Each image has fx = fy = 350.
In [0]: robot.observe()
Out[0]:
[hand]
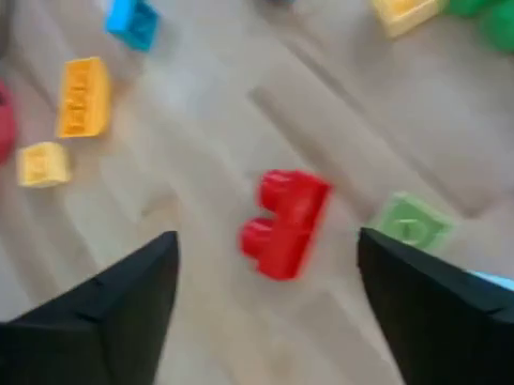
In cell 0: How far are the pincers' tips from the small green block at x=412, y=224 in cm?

Roughly 11.0 cm

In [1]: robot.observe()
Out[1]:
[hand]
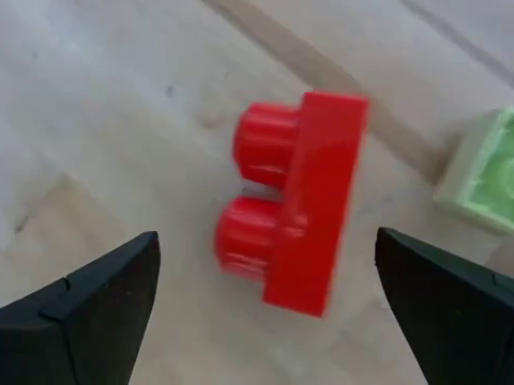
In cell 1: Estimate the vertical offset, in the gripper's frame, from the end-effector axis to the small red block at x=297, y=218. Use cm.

Up 1.3 cm

